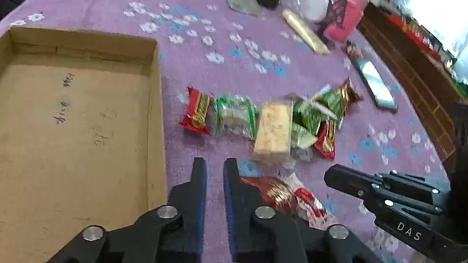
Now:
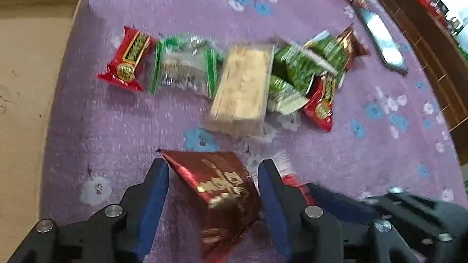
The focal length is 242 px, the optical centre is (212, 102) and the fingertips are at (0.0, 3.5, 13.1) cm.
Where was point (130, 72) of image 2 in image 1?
[202, 122]
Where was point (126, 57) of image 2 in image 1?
[197, 111]
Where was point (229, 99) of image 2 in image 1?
[266, 139]
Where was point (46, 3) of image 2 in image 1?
[116, 60]
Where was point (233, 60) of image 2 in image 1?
[266, 112]
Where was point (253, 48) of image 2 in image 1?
[278, 104]
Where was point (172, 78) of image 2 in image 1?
[228, 126]
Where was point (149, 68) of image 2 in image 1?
[210, 119]
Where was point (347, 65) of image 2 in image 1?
[345, 111]
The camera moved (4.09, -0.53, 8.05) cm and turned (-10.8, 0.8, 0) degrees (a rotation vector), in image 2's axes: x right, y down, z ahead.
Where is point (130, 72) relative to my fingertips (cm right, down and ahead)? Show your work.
Match in image 1: (202, 122)
Lens distortion: small
Corrected for the turn = (202, 122) rotated by (10.8, -0.8, 0) degrees = (199, 76)
Shift in x = 199 - 130 = 69 px
Pixels from centre = 199 - 212 = -13 px
Depth = (focal length · move right - pixels from centre · move ahead) / shift = (242 · 4.09 - (-13) · 8.05) / 69 = (989.78 - (-104.65)) / 69 = 1094.43 / 69 = 15.9 cm
Right of the camera ≈ -5.7 cm
Down from the camera ≈ -2.0 cm
From the fingertips = (right, down, depth) - fingertips = (-5.7, -2.0, 15.9) - (0.0, 3.5, 13.1) = (-5.7, -5.5, 2.8) cm
Would the fingertips close on that exact spot? no
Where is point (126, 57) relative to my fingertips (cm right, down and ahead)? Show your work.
Match in image 1: (197, 111)
Lens distortion: too large to triangulate
Estimated depth ≈ 15.6 cm
Right of the camera ≈ -5.9 cm
Down from the camera ≈ -3.0 cm
From the fingertips = (right, down, depth) - fingertips = (-5.9, -3.0, 15.6) - (0.0, 3.5, 13.1) = (-5.9, -6.5, 2.5) cm
Would the fingertips close on that exact spot? no
